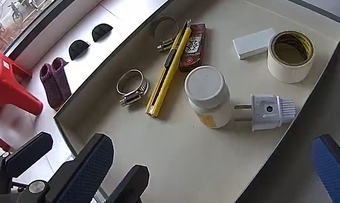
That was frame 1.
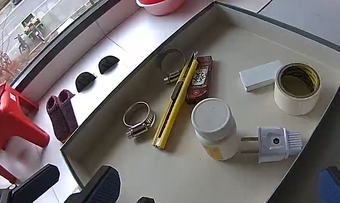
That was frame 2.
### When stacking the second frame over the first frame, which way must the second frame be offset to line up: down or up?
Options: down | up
up

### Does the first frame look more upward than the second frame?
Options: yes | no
no

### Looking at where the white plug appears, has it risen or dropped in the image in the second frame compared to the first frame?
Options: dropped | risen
dropped

